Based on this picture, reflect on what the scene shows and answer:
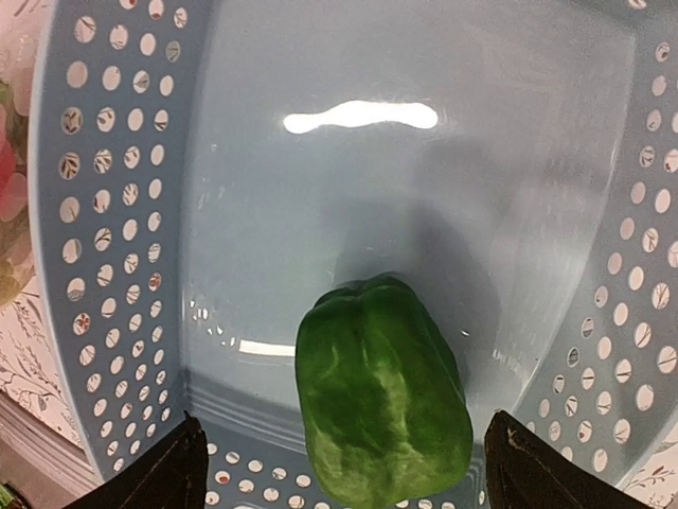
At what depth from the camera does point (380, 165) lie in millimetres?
141

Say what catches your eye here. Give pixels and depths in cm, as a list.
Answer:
- pepper (384, 392): 11.3 cm
- basket (106, 212): 11.2 cm

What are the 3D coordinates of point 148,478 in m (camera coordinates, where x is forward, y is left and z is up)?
(0.061, 0.042, -0.050)

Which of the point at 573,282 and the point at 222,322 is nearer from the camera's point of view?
the point at 573,282

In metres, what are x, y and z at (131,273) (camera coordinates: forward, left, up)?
(0.136, 0.088, -0.009)

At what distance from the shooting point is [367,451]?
0.369 ft

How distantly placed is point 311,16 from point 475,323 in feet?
0.496

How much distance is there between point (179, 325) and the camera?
0.603ft

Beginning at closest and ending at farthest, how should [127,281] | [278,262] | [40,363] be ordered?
[127,281]
[278,262]
[40,363]

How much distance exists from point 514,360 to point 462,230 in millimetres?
72

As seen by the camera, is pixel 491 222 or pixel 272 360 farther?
pixel 272 360

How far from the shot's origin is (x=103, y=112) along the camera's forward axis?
9.5 cm

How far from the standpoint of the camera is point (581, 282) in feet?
0.458

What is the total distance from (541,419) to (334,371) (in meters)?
0.110

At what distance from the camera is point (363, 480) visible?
0.368ft

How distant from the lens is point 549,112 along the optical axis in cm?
12.2

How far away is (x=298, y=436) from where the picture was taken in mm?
188

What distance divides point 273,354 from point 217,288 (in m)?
0.044
